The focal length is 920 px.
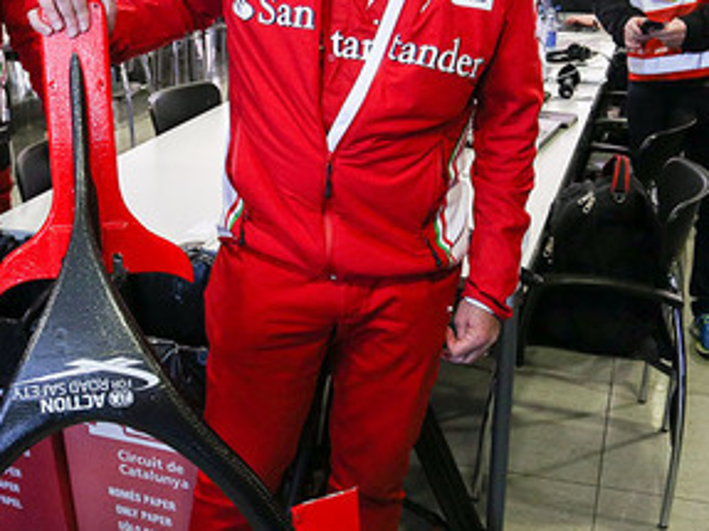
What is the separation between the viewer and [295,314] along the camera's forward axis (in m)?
1.47

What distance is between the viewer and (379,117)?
136cm

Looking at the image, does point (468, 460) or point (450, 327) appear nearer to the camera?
point (450, 327)

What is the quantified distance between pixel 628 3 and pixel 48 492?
2364 millimetres

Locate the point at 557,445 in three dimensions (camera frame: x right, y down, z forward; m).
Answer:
(0.59, 0.53, 2.71)

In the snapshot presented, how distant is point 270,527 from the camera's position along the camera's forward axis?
1213 mm

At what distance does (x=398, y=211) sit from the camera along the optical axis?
4.64 ft

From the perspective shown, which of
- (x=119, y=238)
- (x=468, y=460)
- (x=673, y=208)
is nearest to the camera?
(x=119, y=238)

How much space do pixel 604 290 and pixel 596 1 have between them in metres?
1.37

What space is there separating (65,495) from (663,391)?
1.95 meters

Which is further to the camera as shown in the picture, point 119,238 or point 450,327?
point 450,327

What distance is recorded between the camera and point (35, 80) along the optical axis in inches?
107

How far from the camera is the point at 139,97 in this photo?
7.45 m

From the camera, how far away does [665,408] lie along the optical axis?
2859mm

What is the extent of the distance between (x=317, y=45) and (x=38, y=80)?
1.71 m

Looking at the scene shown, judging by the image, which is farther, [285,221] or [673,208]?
[673,208]

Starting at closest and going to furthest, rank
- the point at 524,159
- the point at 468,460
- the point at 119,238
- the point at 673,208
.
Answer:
the point at 119,238
the point at 524,159
the point at 673,208
the point at 468,460

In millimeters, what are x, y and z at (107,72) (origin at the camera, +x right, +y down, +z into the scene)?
(-343, -265, 1272)

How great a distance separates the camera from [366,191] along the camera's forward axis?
139 centimetres

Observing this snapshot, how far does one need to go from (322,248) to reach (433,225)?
0.61ft

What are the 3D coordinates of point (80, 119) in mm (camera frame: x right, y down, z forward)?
(-349, -184, 1165)

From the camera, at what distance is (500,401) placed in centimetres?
199

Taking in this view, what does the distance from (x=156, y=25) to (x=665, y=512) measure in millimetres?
1713
